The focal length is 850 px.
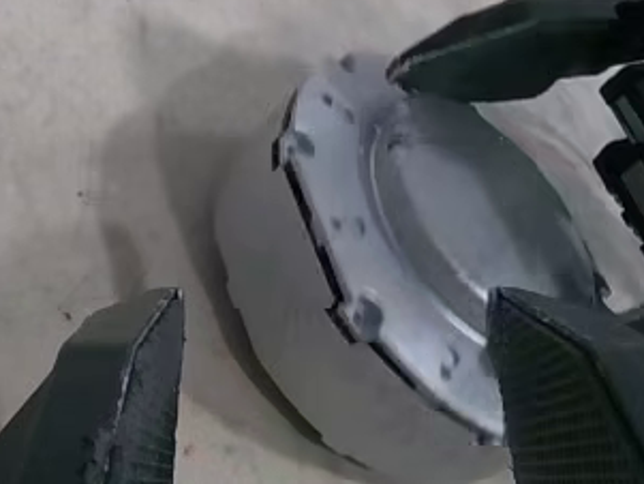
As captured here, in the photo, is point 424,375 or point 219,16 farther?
point 219,16

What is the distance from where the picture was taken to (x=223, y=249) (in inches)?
6.39

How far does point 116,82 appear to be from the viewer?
0.180 meters

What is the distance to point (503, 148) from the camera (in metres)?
0.193

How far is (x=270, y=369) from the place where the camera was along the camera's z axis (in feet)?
0.501

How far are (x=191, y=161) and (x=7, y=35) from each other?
4.6 centimetres

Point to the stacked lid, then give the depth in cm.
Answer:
[446,230], 15.5 cm

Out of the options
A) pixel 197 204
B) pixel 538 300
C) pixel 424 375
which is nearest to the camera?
pixel 538 300

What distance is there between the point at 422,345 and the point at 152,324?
0.064 m

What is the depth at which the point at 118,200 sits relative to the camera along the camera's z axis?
16.4 centimetres

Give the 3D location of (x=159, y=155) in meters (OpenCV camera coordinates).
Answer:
(-0.035, -0.018, 0.178)

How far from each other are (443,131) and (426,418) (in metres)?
0.067

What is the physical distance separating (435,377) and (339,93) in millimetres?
61

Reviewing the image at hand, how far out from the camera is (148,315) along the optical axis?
0.087 meters

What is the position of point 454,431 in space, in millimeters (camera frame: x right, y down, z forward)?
(22, 31, 141)

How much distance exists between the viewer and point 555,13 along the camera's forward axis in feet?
0.602

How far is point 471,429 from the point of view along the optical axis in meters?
0.139

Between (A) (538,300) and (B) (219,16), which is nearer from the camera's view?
(A) (538,300)
